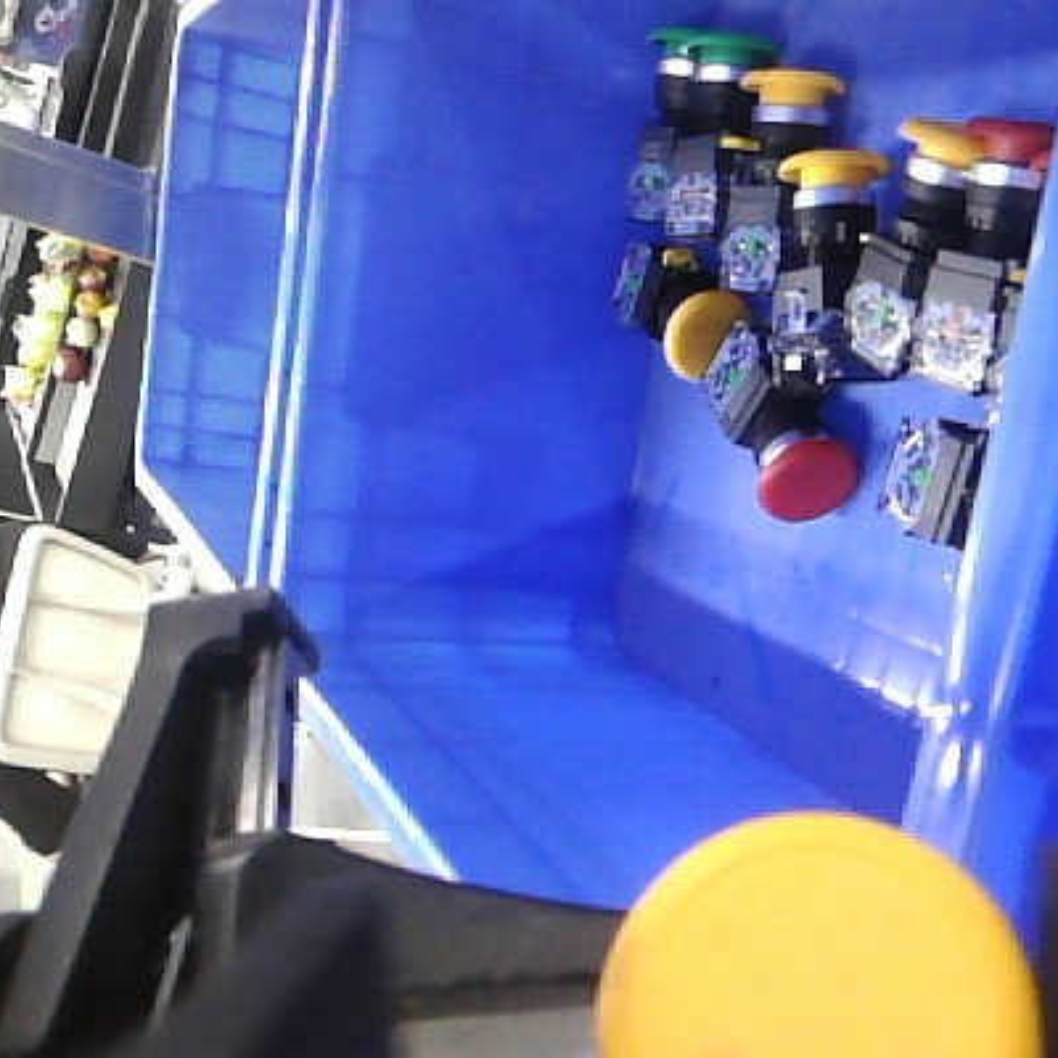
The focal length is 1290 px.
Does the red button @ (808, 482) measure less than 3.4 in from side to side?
Yes.
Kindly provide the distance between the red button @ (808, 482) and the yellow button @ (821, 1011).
14.8 in.
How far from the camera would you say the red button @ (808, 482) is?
18.2 in.
